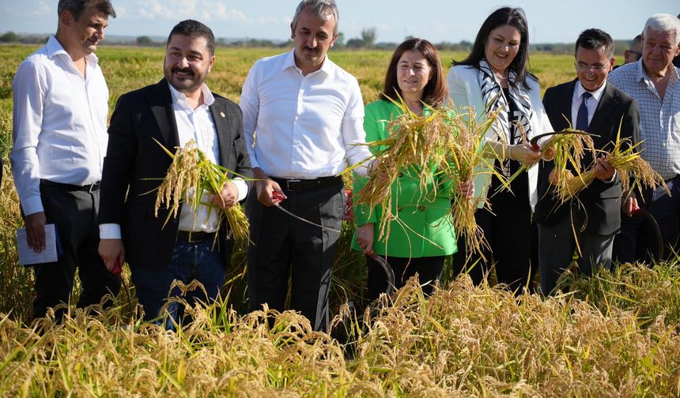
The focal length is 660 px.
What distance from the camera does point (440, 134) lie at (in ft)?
9.70

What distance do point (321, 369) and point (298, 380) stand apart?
152 mm

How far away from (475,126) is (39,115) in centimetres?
201

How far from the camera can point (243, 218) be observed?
306 cm

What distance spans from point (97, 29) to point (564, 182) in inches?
97.5

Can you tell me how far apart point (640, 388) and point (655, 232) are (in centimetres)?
224

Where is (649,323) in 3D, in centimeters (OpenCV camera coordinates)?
(150, 60, 321)

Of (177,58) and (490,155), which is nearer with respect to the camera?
(177,58)

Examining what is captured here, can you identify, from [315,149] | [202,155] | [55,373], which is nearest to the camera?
[55,373]

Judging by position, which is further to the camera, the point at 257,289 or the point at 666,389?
the point at 257,289

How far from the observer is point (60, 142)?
3.11m

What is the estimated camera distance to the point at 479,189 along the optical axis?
344cm

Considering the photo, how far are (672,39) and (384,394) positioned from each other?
10.3 feet

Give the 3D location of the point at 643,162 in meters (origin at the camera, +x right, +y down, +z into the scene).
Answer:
(1.55, -0.19, 3.41)

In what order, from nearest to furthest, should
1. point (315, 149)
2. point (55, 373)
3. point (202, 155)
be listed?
point (55, 373)
point (202, 155)
point (315, 149)

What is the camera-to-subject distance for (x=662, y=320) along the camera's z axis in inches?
111

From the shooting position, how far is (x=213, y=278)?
3021mm

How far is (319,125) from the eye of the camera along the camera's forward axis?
3.24 m

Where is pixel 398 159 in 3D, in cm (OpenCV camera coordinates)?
(25, -17, 291)

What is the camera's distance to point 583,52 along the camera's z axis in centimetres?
373

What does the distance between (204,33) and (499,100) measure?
162cm

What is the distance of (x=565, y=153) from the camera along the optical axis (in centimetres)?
336

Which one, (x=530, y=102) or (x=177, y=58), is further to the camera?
(x=530, y=102)
